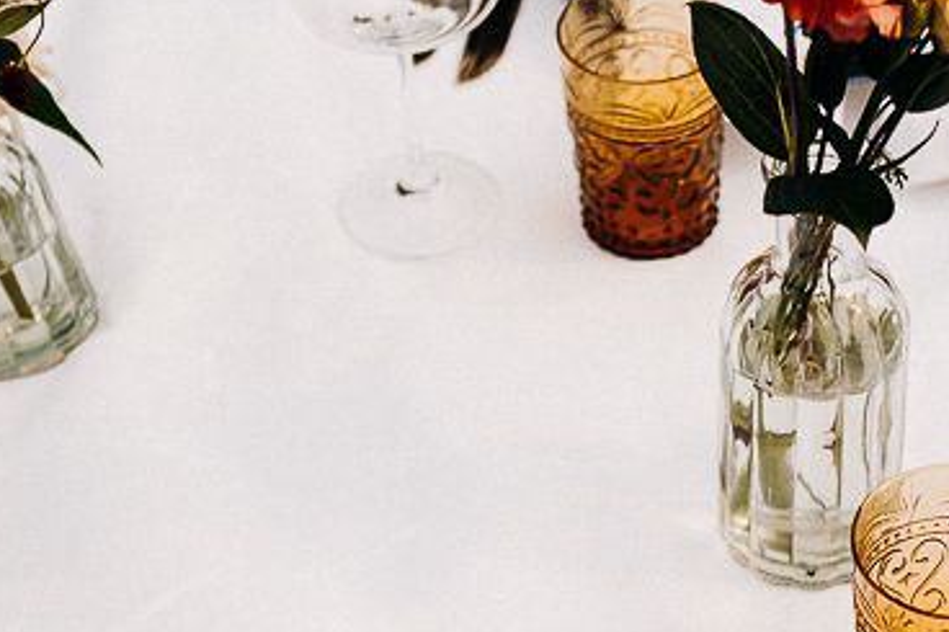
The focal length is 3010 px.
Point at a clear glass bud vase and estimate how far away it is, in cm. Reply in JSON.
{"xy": [808, 401], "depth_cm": 113.0}
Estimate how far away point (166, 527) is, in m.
1.229
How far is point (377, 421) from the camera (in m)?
1.262
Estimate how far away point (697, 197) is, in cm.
128.9
